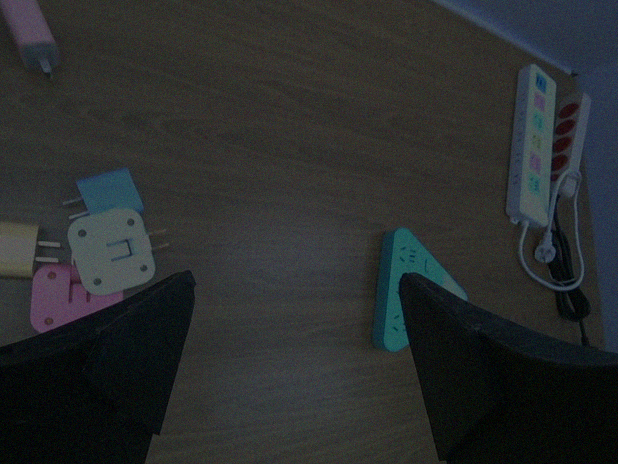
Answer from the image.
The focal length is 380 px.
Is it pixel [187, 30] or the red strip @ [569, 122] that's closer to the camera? pixel [187, 30]
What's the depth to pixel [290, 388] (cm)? 40
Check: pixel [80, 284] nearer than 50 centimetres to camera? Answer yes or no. Yes.
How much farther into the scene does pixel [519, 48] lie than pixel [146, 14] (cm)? 35
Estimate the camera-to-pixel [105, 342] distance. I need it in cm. 9
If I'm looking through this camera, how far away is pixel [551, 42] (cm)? 74
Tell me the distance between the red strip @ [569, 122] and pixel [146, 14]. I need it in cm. 75
